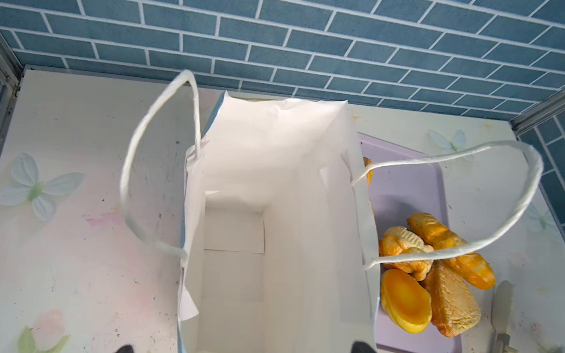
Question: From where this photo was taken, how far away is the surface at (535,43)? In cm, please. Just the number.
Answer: 62.3

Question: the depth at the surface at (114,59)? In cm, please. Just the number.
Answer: 48.2

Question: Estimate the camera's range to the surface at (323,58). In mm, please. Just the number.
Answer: 560

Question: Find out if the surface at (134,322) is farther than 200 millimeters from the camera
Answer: yes

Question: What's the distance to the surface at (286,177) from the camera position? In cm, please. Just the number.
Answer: 37.0

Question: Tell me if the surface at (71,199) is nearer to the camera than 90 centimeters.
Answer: yes

